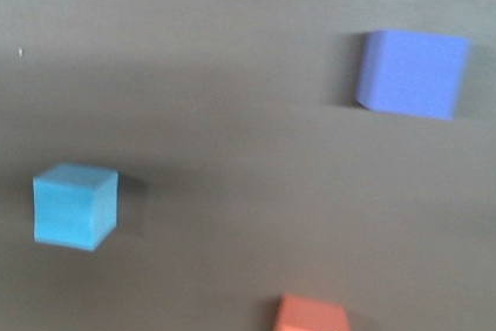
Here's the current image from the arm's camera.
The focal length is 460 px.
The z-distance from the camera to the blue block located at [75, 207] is 40 cm.
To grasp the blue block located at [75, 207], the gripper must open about 8 cm.
